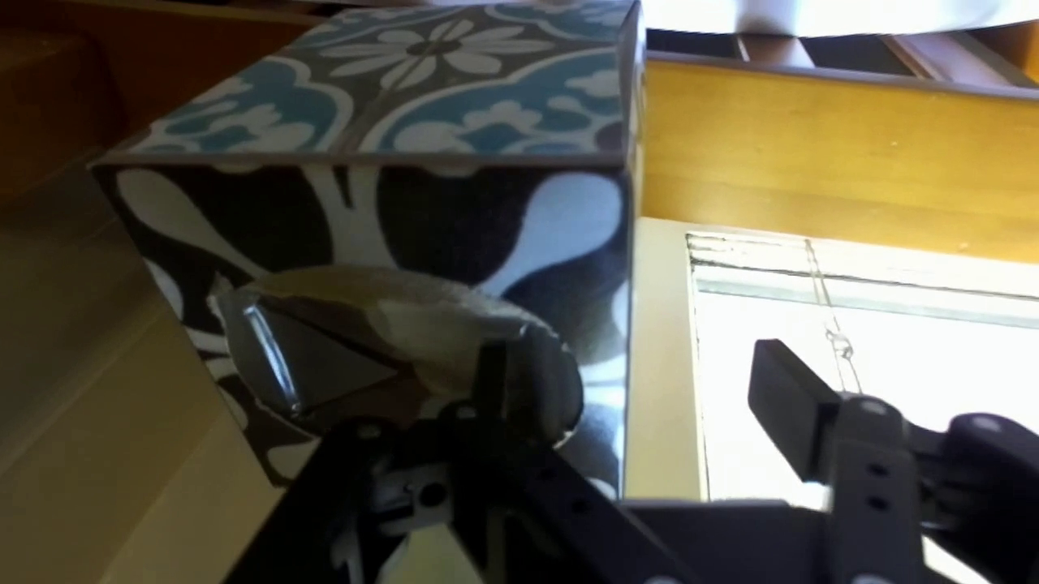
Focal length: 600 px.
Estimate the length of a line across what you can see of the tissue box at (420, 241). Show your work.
Physical size ≈ 10.5 cm
Edge pixels: (131, 235), (631, 246)
Size in the image = sqrt((631 - 131)^2 + (246 - 235)^2) = 500 px
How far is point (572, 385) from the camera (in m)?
0.13
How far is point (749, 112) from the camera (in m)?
0.22
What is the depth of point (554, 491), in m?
0.09
